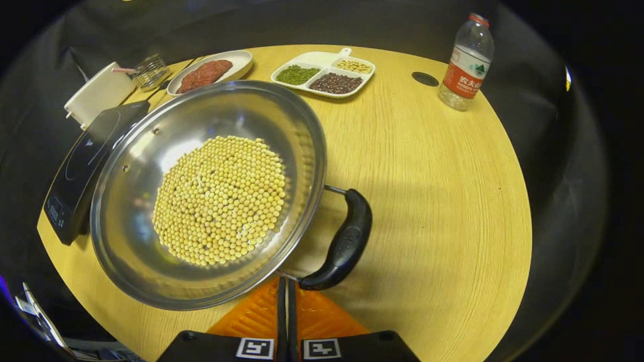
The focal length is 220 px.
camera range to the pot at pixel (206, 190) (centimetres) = 20.3
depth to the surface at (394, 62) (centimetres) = 36.8
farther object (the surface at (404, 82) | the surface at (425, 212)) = surface at (404, 82)
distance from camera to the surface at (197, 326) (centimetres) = 13.2
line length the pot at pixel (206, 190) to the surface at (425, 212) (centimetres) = 23.1
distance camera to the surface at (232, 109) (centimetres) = 22.4
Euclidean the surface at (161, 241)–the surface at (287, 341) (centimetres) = 19.4
